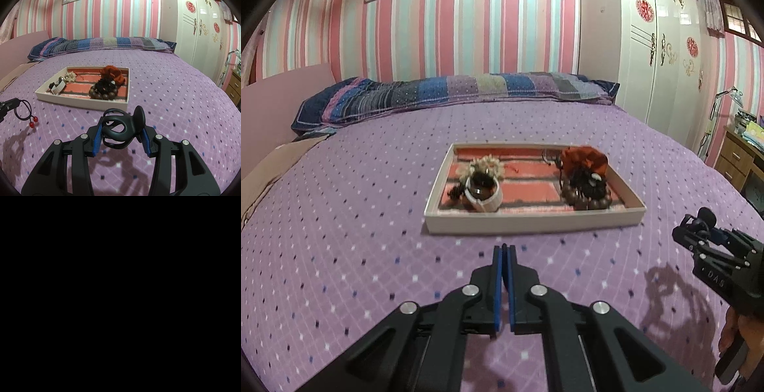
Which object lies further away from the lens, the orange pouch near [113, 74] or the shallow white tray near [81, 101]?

the orange pouch

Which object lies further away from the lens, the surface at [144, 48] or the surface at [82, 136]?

the surface at [144, 48]

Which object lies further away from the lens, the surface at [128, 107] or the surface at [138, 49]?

the surface at [138, 49]

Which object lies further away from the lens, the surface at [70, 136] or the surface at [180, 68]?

the surface at [180, 68]

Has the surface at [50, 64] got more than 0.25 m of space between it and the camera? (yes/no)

yes

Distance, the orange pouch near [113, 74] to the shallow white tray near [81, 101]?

0.142 m

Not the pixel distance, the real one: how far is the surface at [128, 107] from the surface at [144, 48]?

1.024 m

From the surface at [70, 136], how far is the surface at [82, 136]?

0.124 m

